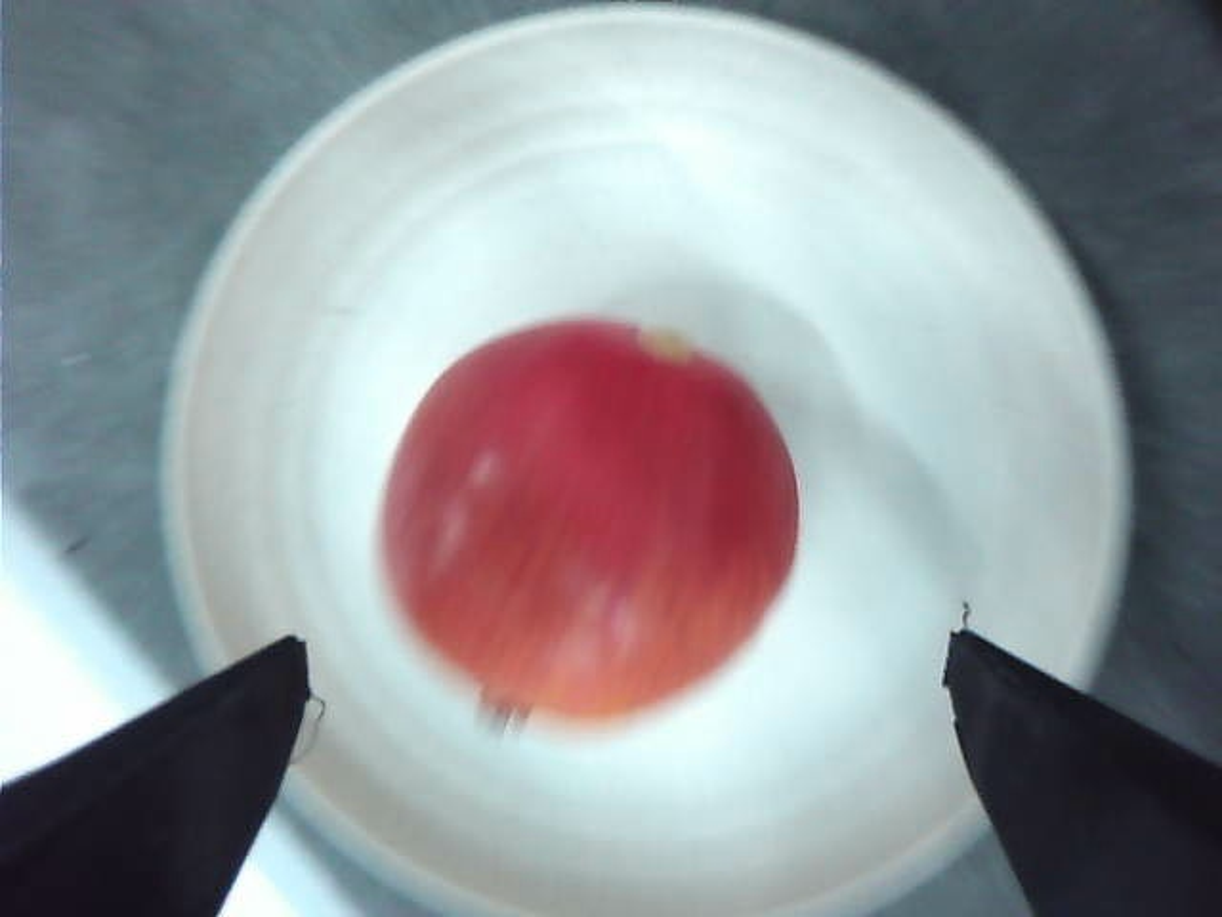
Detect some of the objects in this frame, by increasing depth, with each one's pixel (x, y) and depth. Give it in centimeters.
1. red apple: [583, 518]; 12.9 cm
2. white bowl: [934, 367]; 18.1 cm

